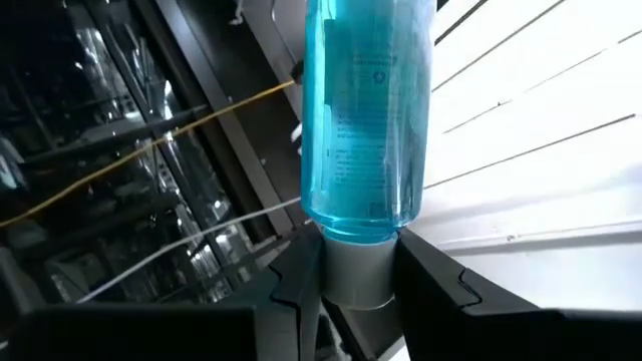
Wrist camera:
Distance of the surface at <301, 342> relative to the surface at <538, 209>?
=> About 7.3 ft
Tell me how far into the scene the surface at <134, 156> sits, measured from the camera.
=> About 10.1 ft
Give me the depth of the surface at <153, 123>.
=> About 10.1 ft
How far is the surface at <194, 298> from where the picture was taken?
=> About 10.2 ft
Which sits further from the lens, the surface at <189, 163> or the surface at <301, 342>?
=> The surface at <189, 163>
